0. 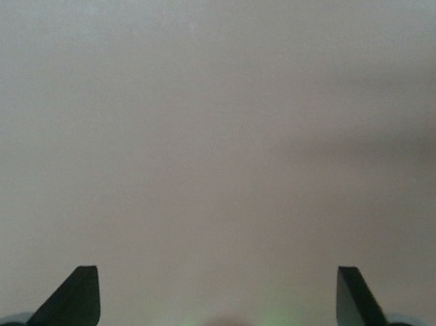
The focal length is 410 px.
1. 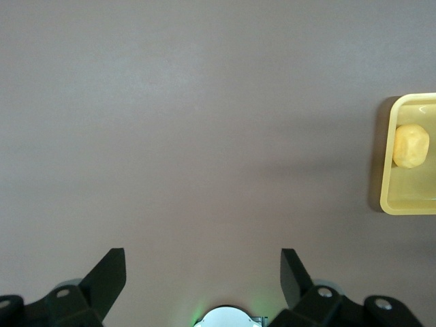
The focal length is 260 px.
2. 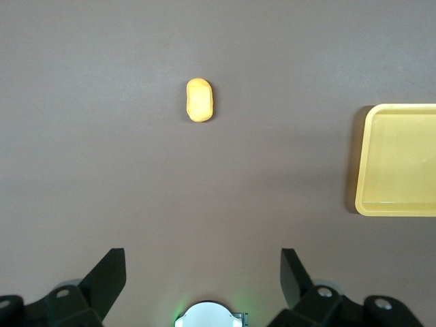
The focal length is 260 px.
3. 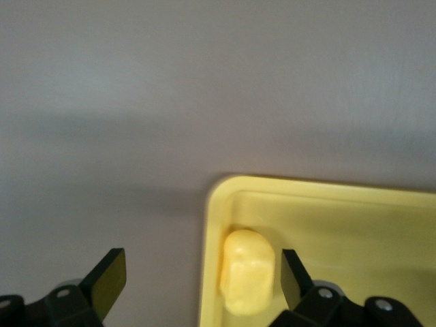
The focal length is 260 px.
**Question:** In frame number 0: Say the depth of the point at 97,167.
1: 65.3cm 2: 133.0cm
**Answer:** 1

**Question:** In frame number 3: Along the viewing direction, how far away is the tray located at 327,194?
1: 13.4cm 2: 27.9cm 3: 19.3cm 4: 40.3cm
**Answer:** 2

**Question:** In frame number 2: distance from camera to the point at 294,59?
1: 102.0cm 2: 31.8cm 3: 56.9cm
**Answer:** 3

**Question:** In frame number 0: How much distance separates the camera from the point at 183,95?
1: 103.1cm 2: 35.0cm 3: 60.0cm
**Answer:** 3

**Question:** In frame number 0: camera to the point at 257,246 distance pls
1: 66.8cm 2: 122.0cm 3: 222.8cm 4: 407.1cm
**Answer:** 1

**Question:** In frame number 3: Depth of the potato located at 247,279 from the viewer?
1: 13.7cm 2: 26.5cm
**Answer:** 2

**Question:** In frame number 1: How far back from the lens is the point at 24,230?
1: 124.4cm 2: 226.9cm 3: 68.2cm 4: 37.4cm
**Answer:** 3

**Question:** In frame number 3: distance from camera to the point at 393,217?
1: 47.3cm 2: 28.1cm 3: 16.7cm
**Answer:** 2

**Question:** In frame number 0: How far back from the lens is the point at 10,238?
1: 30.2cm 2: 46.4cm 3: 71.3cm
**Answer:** 3

